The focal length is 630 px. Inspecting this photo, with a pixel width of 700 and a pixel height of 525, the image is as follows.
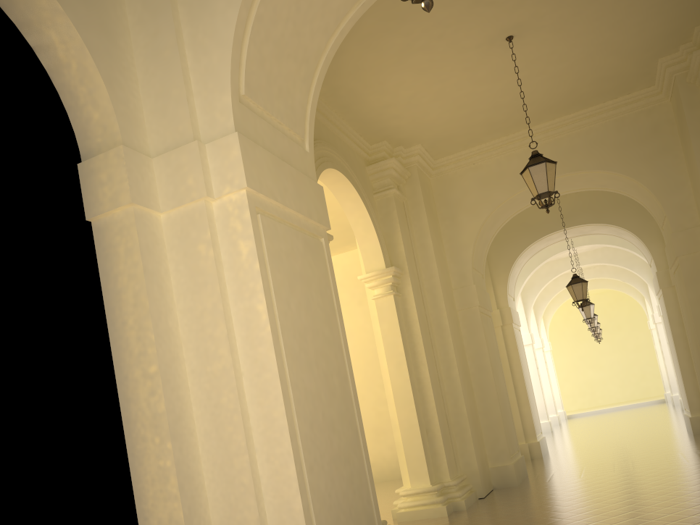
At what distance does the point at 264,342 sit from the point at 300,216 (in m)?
1.43

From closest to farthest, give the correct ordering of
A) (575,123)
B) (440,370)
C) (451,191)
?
(440,370), (575,123), (451,191)

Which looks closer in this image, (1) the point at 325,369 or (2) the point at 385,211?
(1) the point at 325,369

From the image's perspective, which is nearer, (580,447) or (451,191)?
(451,191)

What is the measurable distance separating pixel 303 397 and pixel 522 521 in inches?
203

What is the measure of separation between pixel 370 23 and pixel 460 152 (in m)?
4.93

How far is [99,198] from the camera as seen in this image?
4737mm

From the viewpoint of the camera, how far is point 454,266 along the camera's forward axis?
12838 mm

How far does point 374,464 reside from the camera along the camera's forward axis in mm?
17388

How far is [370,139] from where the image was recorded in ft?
38.3

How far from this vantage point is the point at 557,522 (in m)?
7.79

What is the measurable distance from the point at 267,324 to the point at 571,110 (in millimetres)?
9410

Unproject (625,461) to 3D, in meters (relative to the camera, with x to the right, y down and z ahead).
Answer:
(5.52, 3.94, 12.18)

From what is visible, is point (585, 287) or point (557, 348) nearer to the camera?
point (585, 287)

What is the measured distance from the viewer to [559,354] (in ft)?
121

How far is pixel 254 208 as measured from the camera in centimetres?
485

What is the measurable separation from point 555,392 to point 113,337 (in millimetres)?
30131

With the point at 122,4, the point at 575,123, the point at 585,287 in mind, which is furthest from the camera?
the point at 585,287

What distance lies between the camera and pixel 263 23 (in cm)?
534

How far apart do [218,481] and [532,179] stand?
6.16 metres

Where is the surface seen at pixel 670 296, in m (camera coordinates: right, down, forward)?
(7.70, 0.82, 15.27)

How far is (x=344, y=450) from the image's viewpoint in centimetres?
511

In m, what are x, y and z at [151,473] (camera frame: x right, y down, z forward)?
(-1.40, 1.47, 4.27)
